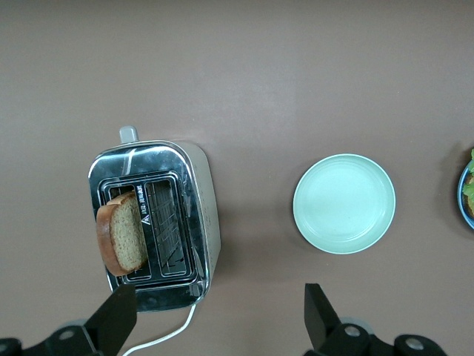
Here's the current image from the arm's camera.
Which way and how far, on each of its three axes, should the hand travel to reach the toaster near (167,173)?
3.5 inches left, 2.0 inches up and 9.3 inches forward.
